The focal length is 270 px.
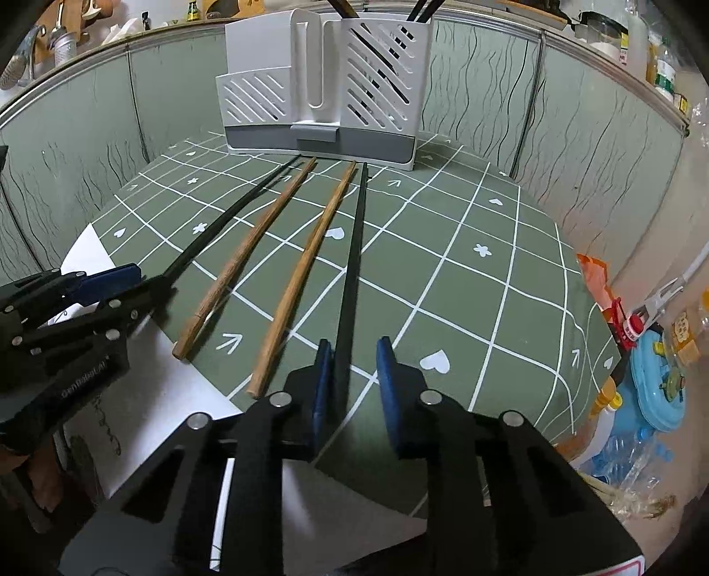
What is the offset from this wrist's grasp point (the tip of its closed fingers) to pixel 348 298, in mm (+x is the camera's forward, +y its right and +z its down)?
(21, -3, -28)

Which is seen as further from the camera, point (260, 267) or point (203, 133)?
point (203, 133)

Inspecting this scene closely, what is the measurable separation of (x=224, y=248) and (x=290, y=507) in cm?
16.2

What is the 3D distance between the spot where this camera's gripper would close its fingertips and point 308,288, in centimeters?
5.0

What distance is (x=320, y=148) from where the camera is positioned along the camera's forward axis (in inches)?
10.81

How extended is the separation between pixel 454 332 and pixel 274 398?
3.94 inches

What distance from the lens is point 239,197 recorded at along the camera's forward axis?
221 mm

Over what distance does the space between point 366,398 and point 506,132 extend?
667 mm

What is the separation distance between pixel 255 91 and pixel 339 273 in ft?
0.791

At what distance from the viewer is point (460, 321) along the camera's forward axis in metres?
0.143

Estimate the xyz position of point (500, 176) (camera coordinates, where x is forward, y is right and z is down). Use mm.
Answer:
(295, 191, -138)

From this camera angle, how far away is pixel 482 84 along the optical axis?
0.453 m

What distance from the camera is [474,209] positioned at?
0.228 meters

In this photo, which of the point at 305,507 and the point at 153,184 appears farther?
the point at 153,184

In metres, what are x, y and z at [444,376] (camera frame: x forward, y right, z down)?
(0.121, 0.044, 0.045)

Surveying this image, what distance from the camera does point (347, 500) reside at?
0.081m

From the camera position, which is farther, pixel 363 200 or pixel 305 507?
pixel 363 200

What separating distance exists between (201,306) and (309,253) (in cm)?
7.3

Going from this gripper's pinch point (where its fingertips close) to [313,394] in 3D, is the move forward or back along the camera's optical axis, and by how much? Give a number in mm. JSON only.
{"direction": "back", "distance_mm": 47}

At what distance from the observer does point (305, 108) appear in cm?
24.8

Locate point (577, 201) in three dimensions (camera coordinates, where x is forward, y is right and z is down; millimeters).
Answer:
(478, 556, -202)

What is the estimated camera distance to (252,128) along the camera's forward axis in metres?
0.272

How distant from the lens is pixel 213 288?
148mm

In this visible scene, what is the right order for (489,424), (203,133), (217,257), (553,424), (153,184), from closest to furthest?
1. (489,424)
2. (553,424)
3. (217,257)
4. (153,184)
5. (203,133)

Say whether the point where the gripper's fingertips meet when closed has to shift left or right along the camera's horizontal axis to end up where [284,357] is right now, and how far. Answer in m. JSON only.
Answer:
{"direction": "left", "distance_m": 0.034}

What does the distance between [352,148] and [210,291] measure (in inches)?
8.27

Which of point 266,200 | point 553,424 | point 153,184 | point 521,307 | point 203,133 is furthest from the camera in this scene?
point 203,133
